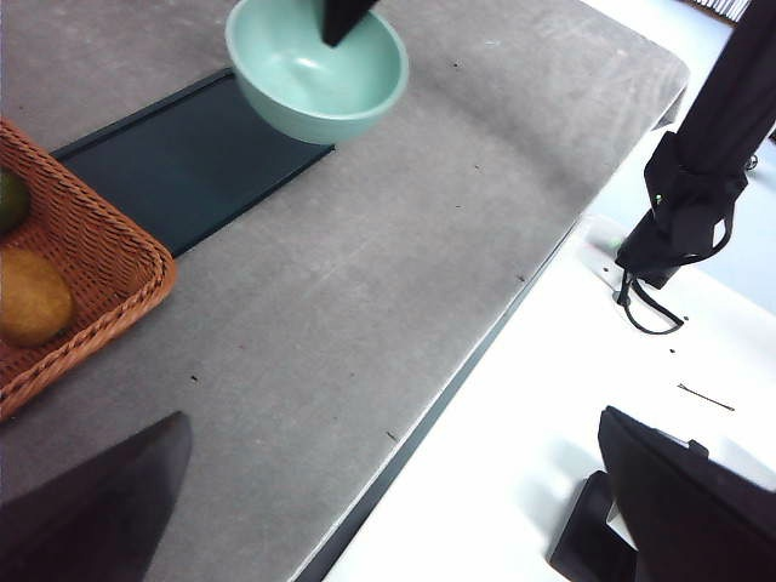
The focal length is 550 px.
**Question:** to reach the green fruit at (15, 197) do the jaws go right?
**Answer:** no

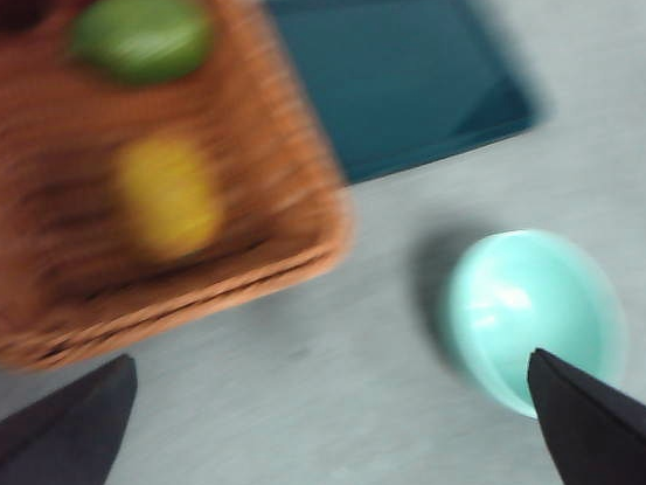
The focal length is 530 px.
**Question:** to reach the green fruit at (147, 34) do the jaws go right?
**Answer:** no

